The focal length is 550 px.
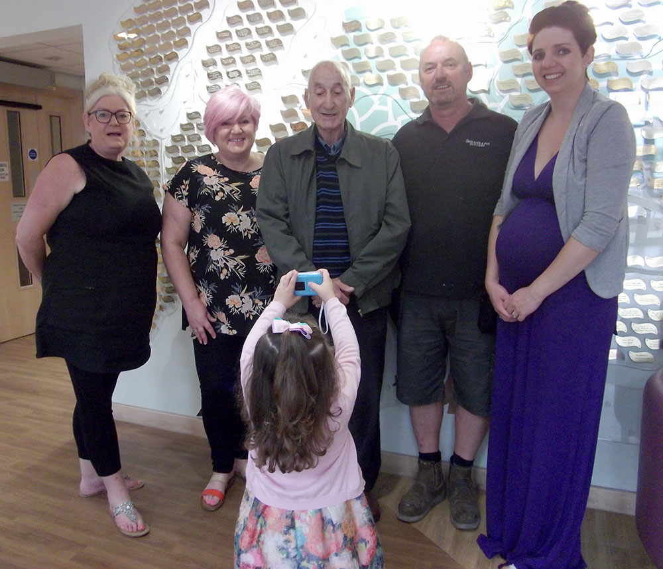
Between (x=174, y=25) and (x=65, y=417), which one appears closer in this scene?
(x=174, y=25)

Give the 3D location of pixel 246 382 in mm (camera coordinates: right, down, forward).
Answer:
(-211, 242, 1368)

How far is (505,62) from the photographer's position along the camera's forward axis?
2096 millimetres

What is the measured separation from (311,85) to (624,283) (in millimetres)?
1371

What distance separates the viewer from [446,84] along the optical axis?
1901mm

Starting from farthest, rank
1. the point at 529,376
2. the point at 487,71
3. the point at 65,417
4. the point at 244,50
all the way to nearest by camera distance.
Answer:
the point at 65,417
the point at 244,50
the point at 487,71
the point at 529,376

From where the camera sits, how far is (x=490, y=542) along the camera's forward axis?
77.0 inches

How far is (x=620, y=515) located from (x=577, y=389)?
88 cm

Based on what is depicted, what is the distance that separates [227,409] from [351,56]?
1.56m

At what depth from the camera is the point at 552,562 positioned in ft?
5.80

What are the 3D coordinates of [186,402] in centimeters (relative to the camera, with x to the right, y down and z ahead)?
(-77, 63, 294)

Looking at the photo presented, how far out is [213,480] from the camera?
235cm

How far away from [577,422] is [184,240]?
1.56 metres

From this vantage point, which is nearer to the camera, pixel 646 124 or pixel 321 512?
pixel 321 512

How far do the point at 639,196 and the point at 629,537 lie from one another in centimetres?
126

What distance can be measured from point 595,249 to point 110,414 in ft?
5.87

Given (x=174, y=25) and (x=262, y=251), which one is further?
(x=174, y=25)

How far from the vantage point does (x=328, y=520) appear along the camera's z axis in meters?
1.37

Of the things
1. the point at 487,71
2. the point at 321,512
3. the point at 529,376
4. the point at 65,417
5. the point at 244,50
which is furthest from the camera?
the point at 65,417

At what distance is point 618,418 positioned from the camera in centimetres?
215

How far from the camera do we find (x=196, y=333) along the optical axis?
2.21 meters

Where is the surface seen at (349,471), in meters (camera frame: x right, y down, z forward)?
(0.05, 0.48, 1.42)

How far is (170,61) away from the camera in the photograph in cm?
268
